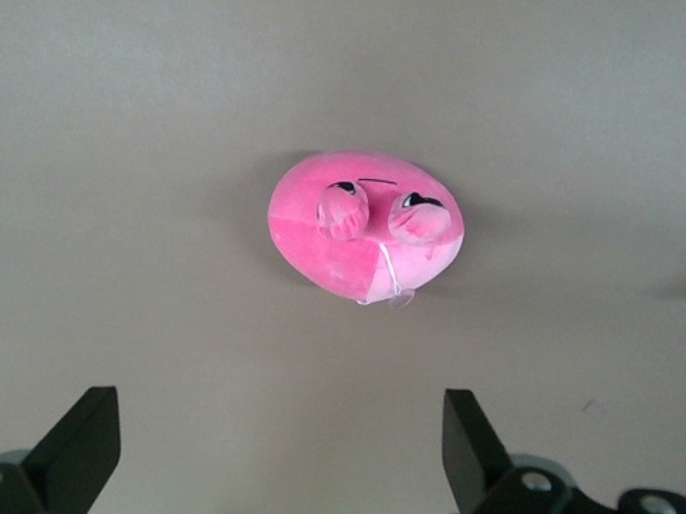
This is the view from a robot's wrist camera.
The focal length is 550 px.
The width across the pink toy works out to 17.0 cm.
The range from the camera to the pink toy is 45.0 cm.
